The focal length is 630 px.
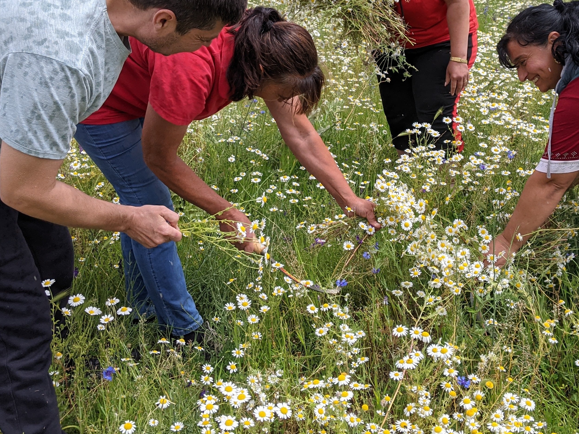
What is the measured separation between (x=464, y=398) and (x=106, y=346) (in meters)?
1.82

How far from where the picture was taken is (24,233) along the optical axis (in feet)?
9.15

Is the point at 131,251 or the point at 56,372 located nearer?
the point at 56,372

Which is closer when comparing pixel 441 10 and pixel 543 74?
pixel 543 74

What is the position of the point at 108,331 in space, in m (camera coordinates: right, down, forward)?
(-0.81, 0.51, 3.01)

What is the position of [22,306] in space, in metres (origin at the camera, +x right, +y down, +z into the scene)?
(-0.92, 0.31, 2.35)

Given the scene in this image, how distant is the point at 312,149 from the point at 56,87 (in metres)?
1.62

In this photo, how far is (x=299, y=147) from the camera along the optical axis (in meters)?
3.27

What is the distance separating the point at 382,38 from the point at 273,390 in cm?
267

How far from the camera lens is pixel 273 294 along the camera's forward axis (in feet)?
10.4

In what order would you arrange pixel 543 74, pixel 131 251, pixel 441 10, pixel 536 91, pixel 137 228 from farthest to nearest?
pixel 536 91 > pixel 441 10 > pixel 131 251 > pixel 543 74 > pixel 137 228

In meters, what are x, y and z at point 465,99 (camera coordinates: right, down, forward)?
(1.37, -0.91, 4.77)

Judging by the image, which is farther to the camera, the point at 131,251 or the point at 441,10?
the point at 441,10

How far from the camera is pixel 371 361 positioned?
289 cm

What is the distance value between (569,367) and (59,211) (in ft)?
7.14

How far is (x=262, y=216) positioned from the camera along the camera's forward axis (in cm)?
427

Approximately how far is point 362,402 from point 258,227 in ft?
3.85

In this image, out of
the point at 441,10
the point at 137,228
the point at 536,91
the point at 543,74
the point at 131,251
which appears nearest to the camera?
the point at 137,228

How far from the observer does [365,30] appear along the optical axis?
4.25 meters

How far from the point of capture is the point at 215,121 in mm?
5743

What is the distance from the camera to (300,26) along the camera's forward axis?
265 cm

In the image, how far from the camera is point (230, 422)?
2247 millimetres

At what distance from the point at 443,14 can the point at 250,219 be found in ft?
6.49
